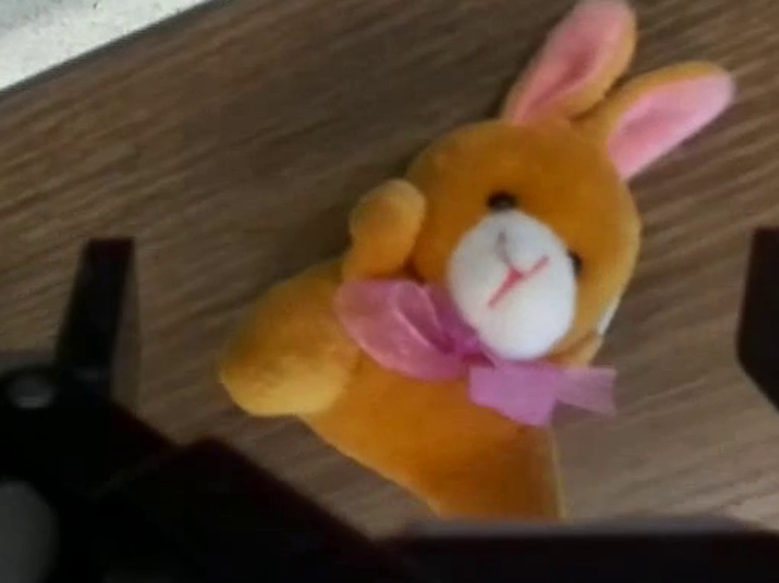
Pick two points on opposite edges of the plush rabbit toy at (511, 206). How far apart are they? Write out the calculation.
True span ~ 8.0 cm
Edge pixels: (374, 469), (619, 1)
Span in the image = sqrt((619 - 374)**2 + (469 - 1)**2) = 528 px
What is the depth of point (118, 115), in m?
0.193
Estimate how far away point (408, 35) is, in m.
0.189
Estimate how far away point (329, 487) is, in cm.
20.9
